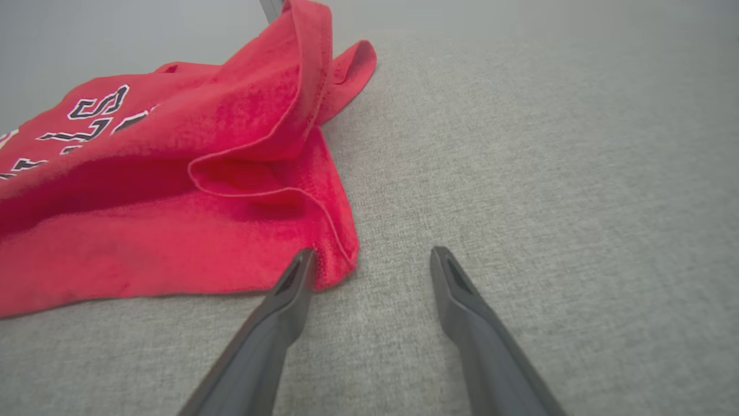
How far is the surface at [490, 257] from where the picture was taken? Tell me briefly.
Close to 9.7 cm.
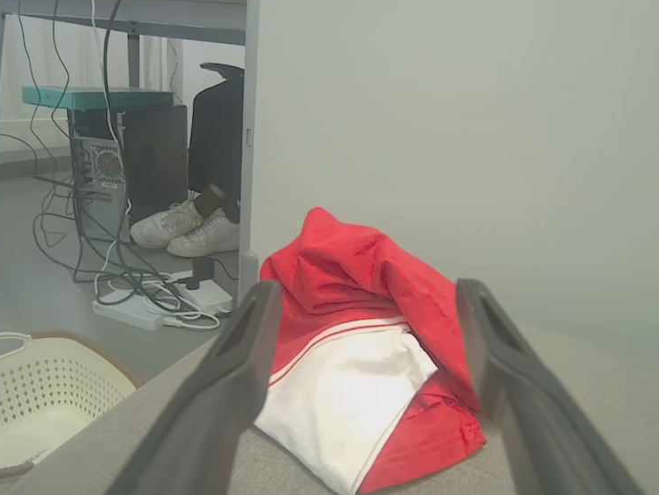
How far is the surface at [530, 36] from where the picture was taken? Tell me briefly.
Close to 64.4 cm.
